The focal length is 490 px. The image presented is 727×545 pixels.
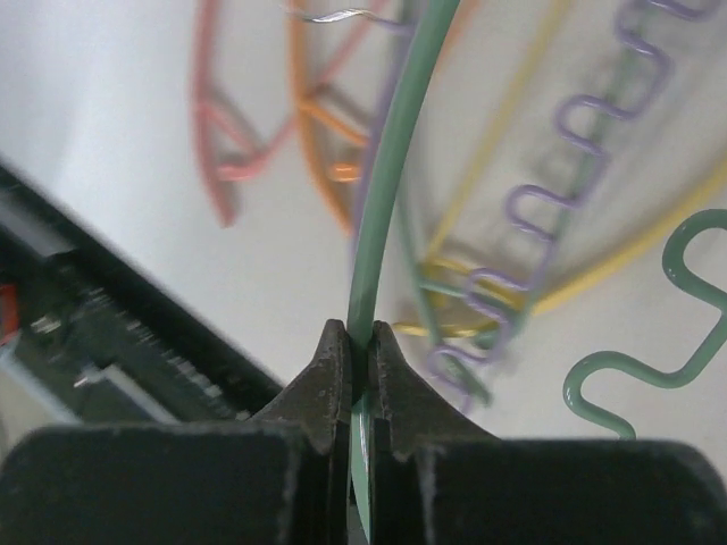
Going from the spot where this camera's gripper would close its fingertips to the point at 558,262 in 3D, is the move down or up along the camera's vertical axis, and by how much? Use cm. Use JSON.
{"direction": "up", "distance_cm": 2.2}

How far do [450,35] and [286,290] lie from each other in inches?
7.16

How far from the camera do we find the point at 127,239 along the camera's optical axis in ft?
1.202

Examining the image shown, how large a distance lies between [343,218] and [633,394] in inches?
7.48

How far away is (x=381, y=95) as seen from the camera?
0.281 meters

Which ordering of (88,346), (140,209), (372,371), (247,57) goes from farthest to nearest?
1. (88,346)
2. (140,209)
3. (247,57)
4. (372,371)

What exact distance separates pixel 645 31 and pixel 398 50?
0.405 ft

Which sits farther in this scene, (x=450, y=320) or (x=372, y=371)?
(x=450, y=320)

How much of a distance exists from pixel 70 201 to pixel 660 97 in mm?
399

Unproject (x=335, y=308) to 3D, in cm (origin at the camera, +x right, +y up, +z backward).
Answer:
(-1.8, -2.3, -31.7)

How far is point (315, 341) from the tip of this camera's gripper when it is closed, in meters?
0.183

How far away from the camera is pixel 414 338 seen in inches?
11.88

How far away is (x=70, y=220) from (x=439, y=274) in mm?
294

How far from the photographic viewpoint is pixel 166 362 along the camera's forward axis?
1.223 ft

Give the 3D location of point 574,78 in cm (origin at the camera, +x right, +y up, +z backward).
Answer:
(10.7, 9.8, -24.5)

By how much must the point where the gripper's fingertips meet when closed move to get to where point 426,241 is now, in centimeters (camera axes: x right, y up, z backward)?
(3.7, 3.5, -13.8)

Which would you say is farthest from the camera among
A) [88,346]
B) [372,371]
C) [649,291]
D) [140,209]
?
[88,346]

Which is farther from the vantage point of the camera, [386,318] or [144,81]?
[144,81]

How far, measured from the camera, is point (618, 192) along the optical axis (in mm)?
248

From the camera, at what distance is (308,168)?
0.969 ft

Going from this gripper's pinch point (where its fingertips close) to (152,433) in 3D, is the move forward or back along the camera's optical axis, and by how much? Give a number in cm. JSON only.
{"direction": "back", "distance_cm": 11.5}

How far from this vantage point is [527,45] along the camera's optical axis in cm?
25.0

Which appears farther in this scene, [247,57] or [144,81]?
[144,81]

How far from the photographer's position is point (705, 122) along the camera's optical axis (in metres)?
0.229

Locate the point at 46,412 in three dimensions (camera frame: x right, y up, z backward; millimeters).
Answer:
(-281, -124, -431)

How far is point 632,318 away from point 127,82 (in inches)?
13.95

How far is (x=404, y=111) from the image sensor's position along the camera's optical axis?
0.116 meters
